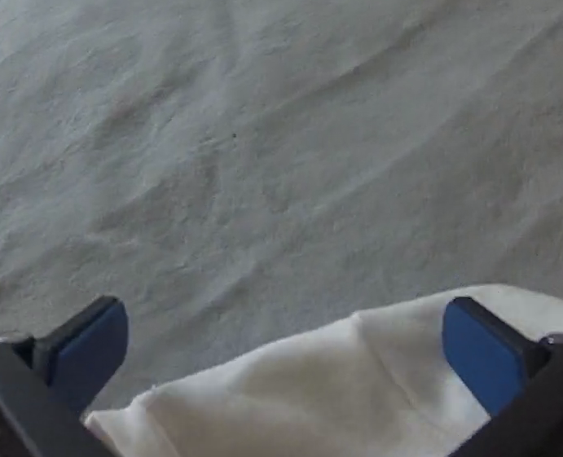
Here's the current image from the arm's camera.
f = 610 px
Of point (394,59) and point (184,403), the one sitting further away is point (394,59).
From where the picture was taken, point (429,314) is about 0.15 m away.
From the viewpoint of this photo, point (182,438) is 0.14 m away.
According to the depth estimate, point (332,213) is 0.21 m from the camera.
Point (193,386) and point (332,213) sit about 0.08 m from each other.
